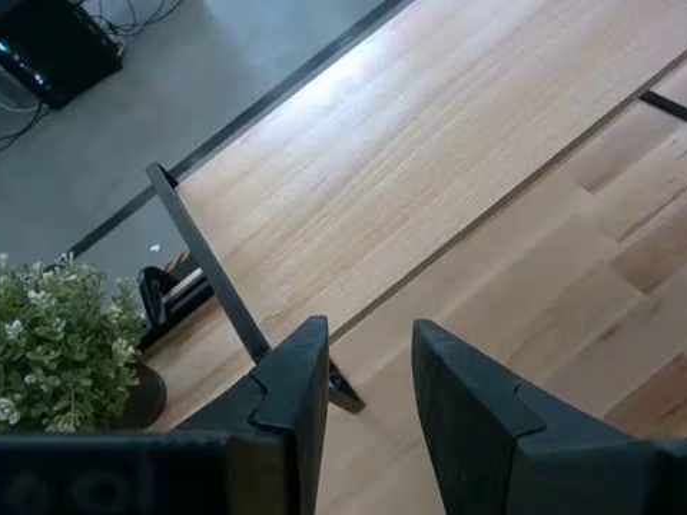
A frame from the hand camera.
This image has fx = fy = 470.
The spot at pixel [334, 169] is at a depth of 34 cm.
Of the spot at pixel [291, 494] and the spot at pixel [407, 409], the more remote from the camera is the spot at pixel [407, 409].
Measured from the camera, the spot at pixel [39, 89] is 240 cm away.
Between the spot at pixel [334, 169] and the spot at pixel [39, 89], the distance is 275 cm.
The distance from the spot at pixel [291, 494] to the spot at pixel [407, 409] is 35 cm.
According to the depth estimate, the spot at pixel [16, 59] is 226 cm from the camera.
